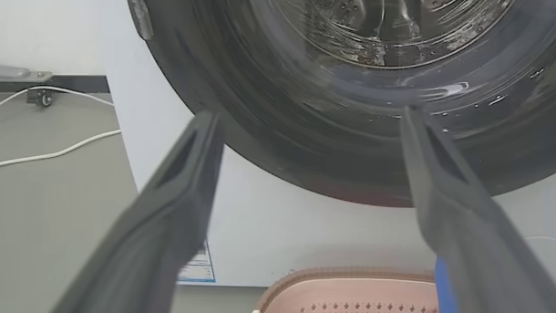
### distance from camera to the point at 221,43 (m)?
Depth: 0.409 m.

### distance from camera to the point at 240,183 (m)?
Depth: 0.544 m.

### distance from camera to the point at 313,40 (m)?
Depth: 0.455 m.

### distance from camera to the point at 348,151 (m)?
Depth: 0.455 m.

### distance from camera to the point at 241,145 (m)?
Depth: 0.461 m.

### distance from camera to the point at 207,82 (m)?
Depth: 0.425 m.

